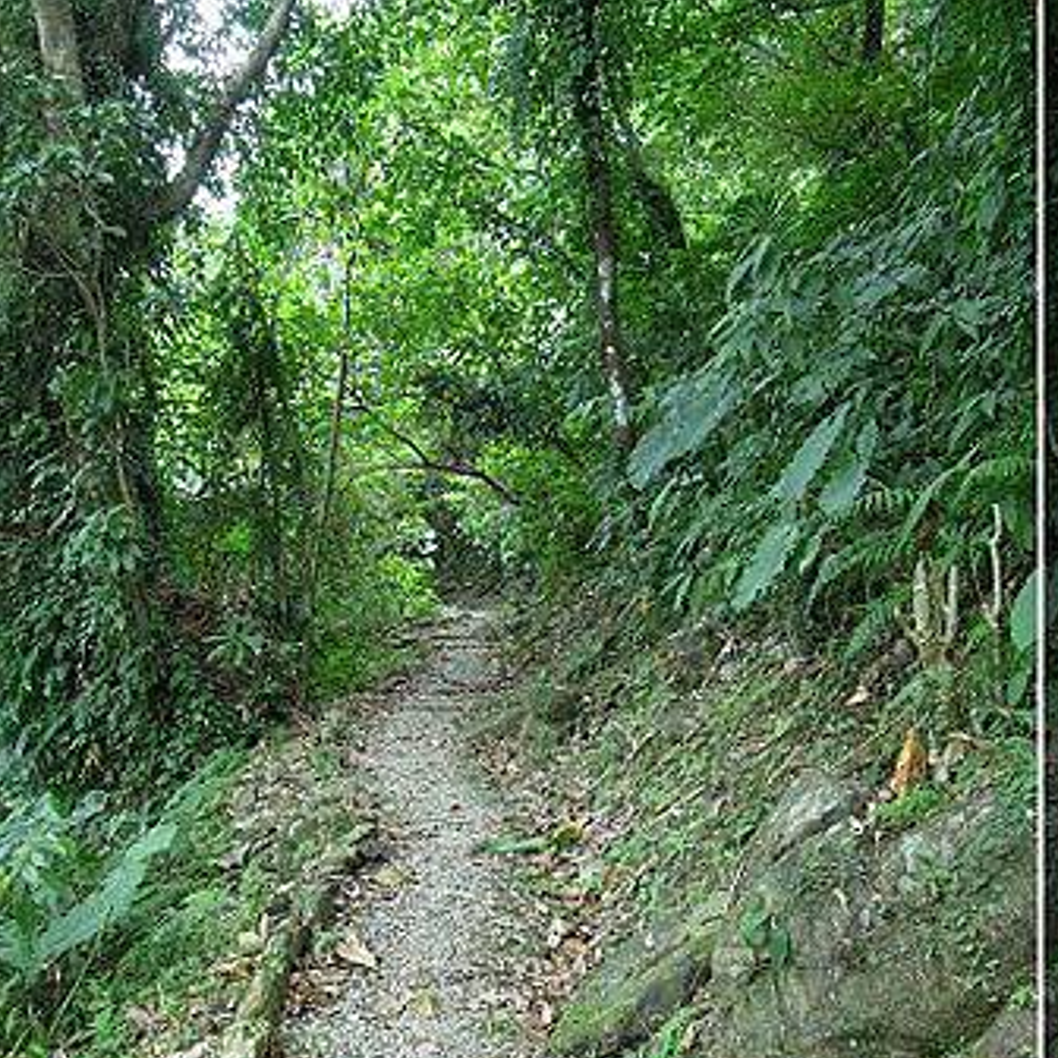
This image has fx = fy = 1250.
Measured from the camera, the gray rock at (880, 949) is 106.2 in away.
